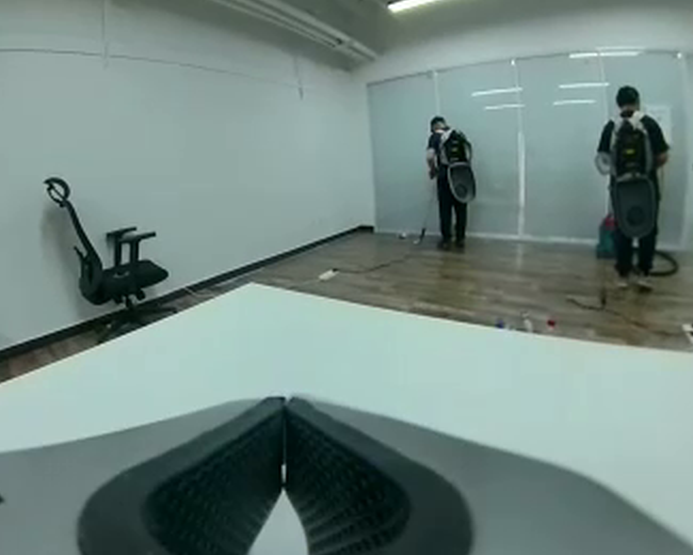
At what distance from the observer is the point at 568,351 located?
0.388 metres

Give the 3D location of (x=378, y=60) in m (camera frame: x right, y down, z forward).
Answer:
(0.568, -3.121, 4.154)

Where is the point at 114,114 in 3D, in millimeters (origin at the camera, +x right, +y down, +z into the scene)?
(-1697, -1211, 1821)

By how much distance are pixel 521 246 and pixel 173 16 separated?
4.367 metres

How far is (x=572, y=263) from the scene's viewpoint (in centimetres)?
304.5

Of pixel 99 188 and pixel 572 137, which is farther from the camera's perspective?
pixel 572 137

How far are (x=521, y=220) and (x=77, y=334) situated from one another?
4757 millimetres

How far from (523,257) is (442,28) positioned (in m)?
3.110

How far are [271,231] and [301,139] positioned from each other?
120.3 centimetres

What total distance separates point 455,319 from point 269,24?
3.584 metres

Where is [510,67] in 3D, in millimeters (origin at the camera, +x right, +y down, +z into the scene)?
(2134, -2512, 3417)

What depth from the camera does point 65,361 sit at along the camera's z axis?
1.168ft

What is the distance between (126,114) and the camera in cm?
189.9

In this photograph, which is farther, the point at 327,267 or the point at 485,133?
the point at 485,133

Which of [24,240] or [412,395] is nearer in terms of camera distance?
[412,395]

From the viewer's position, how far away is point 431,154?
12.223ft

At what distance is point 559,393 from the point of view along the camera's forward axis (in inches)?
12.57

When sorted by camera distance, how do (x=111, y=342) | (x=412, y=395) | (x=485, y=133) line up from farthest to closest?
1. (x=485, y=133)
2. (x=111, y=342)
3. (x=412, y=395)

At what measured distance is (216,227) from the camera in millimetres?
2765

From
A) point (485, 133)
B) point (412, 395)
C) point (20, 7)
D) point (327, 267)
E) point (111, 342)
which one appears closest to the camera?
point (412, 395)

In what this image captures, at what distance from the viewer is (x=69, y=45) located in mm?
1416

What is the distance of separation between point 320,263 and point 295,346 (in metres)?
2.982

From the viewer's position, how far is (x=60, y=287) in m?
1.685
